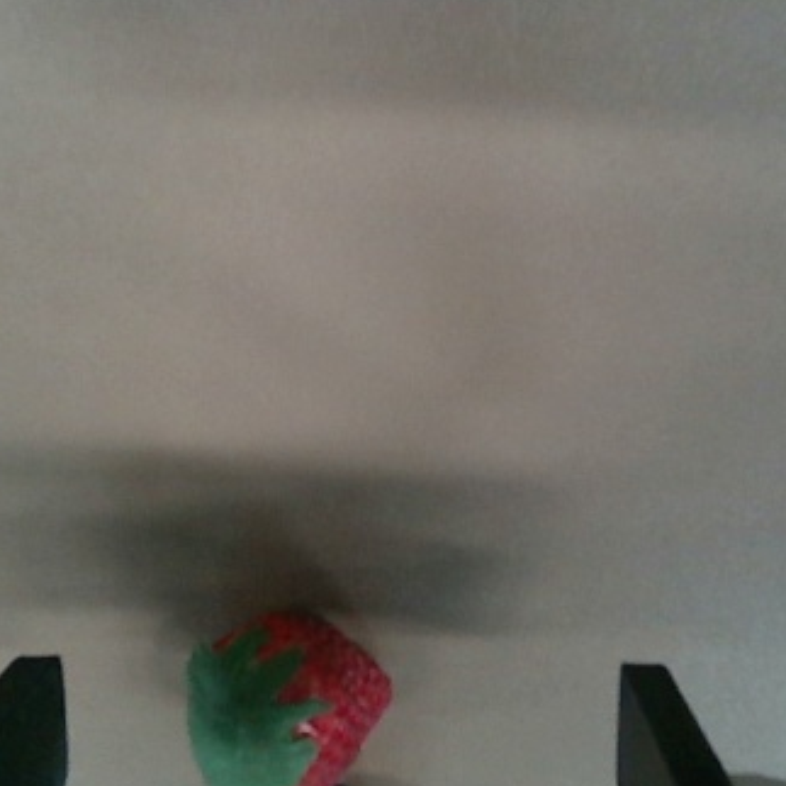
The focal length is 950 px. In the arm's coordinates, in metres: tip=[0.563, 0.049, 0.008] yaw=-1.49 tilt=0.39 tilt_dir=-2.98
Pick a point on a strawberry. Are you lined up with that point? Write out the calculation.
Strawberry: at (290, 697)
Spot straight below the gripper: (350, 679)
Error right in the image ≈ -0.010 m
Error up in the image ≈ 0.004 m
Image right, in the arm's axes = (cos(yaw), sin(yaw)) = (cos(-1.49), sin(-1.49)) = (0.081, -0.997)
Image up, in the arm's axes = (-sin(yaw), cos(yaw)) = (0.997, 0.081)
Move = error right * image right + error up * image up = -0.010 * (0.081, -0.997) + 0.004 * (0.997, 0.081) = (0.003, 0.010) m
Target = tip + move = (0.563, 0.049) + (0.003, 0.010) = (0.566, 0.059) m
Length of the move = sqrt(0.003^2 + 0.010^2) = 0.010 m
Lined up (within 0.02 m)? 0.010 < 0.02, so yes
